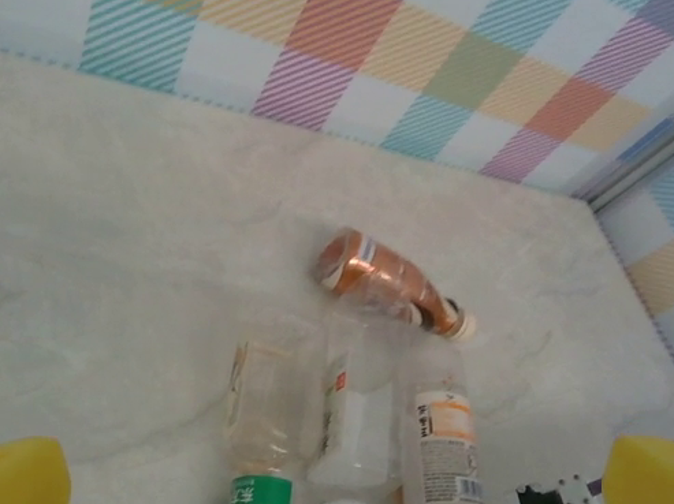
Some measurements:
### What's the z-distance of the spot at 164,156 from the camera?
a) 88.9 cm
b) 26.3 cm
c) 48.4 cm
c) 48.4 cm

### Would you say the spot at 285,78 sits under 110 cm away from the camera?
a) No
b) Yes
b) Yes

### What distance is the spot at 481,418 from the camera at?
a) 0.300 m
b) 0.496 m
b) 0.496 m

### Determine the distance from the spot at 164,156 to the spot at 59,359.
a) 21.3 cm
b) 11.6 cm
a) 21.3 cm

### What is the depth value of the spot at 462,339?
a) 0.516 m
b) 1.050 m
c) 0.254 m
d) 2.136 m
a) 0.516 m

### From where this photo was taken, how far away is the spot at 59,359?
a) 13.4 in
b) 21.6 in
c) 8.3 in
a) 13.4 in

